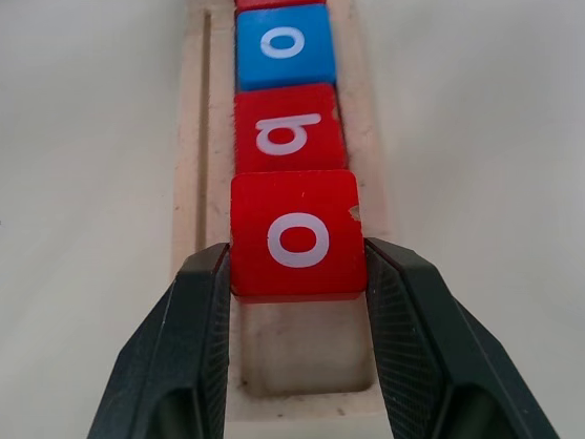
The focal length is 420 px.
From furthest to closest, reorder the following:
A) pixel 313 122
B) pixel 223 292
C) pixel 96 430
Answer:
pixel 313 122 > pixel 223 292 > pixel 96 430

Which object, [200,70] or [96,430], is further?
[200,70]

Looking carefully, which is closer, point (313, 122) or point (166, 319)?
point (166, 319)

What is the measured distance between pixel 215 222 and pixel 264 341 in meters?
0.035

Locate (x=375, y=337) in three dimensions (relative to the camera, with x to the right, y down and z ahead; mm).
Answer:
(18, 25, 90)

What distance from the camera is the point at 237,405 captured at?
0.097m

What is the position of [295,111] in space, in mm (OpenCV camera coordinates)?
(1, -31, 119)

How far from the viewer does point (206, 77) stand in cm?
13.3

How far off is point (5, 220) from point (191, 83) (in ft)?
0.247

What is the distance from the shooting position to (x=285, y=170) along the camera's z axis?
0.113m

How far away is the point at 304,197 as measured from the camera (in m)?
0.100

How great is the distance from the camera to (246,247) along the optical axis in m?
0.096

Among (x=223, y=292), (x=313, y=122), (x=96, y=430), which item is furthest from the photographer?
(x=313, y=122)

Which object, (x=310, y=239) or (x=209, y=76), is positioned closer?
(x=310, y=239)

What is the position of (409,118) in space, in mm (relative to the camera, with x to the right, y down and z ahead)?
(36, -31, 129)

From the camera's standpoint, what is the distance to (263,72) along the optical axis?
4.85 inches

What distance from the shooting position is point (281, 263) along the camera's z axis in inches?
3.72

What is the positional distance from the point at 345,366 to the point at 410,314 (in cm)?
3.8

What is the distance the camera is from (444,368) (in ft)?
0.195

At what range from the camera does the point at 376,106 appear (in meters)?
0.130

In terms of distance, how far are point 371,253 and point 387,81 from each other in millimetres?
69

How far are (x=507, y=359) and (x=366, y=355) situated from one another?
42 mm
